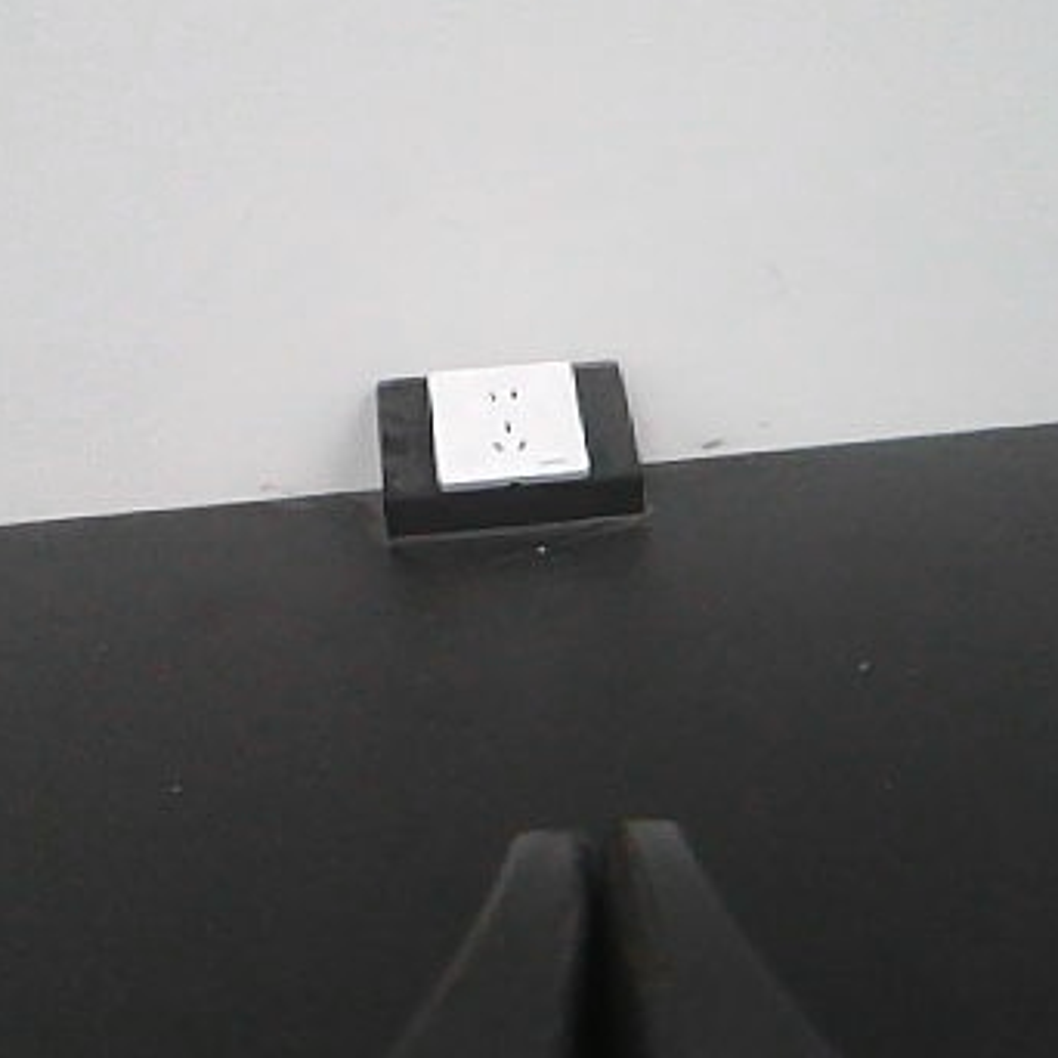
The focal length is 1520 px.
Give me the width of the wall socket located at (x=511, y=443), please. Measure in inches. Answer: around 3.2 in
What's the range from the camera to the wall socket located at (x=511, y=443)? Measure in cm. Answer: around 84.6 cm
